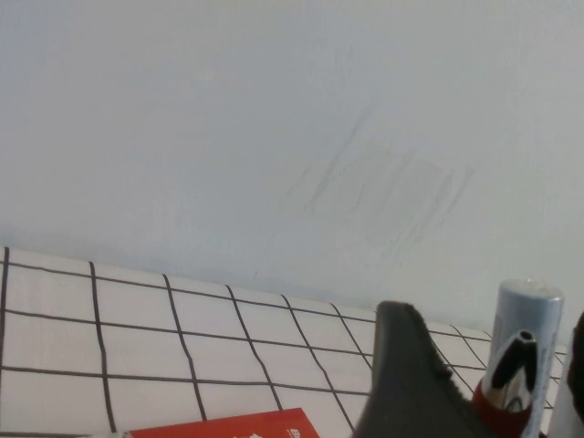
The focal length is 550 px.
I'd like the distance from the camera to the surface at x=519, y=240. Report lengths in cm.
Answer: 47.2 centimeters
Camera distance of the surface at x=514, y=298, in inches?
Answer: 5.0 inches
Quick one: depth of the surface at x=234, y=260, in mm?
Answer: 387 millimeters
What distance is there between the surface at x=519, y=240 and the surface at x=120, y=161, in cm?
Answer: 33.1 centimeters
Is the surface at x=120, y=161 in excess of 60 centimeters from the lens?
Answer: Nope
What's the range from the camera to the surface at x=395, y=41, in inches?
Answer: 13.2 inches
